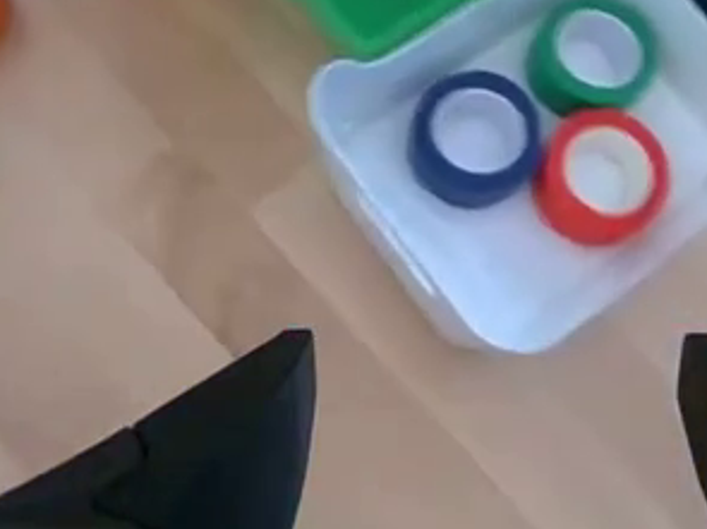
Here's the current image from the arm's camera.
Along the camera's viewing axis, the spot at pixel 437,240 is 36.9 cm out.
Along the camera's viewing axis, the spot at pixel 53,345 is 35.4 cm out.
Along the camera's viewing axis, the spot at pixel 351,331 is 36.0 cm out.
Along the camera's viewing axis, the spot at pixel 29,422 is 34.6 cm out.
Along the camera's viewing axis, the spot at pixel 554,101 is 37.5 cm out.
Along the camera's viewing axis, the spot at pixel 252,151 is 37.9 cm out.
